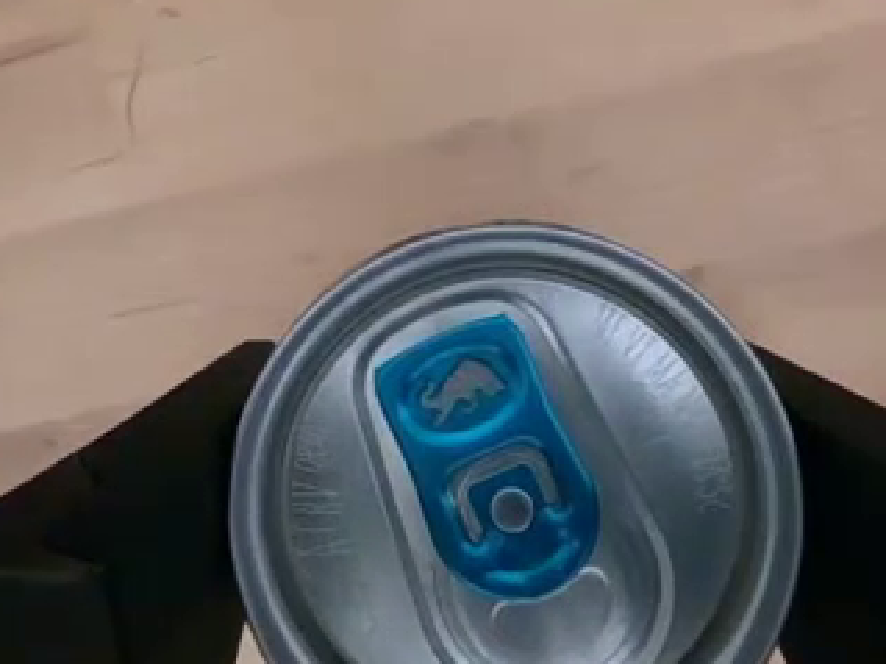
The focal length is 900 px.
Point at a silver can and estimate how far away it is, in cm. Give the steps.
Location: (520, 487)
Edge pixels: (234, 468), (795, 468)
Size in pixels = 795 - 234 = 561 px
Real size ≈ 4.8 cm
Distance = focal length * real size / size in pixels = 900 * 4.8 / 561 = 7.7 cm
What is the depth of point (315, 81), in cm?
21.7
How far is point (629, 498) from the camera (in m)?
0.076
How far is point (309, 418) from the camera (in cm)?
7.8
